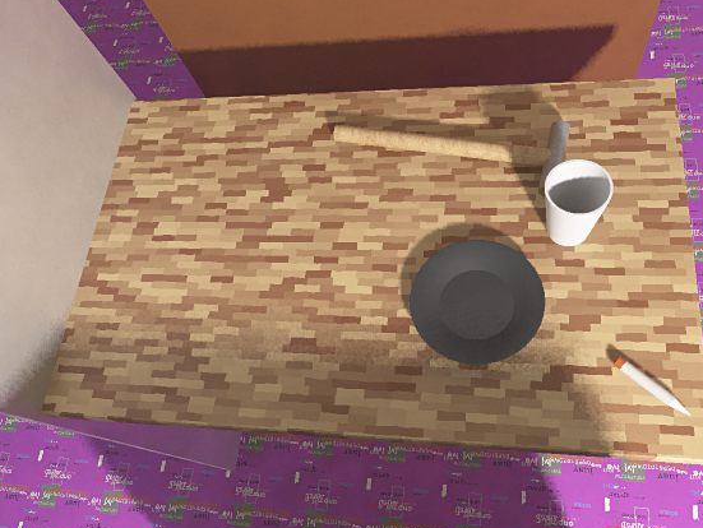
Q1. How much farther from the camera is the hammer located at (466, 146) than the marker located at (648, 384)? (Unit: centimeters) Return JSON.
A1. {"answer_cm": 17.8}

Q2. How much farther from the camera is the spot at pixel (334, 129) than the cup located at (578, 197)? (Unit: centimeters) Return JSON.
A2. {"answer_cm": 14.4}

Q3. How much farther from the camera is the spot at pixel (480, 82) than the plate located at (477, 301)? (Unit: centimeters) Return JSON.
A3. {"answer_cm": 43.9}

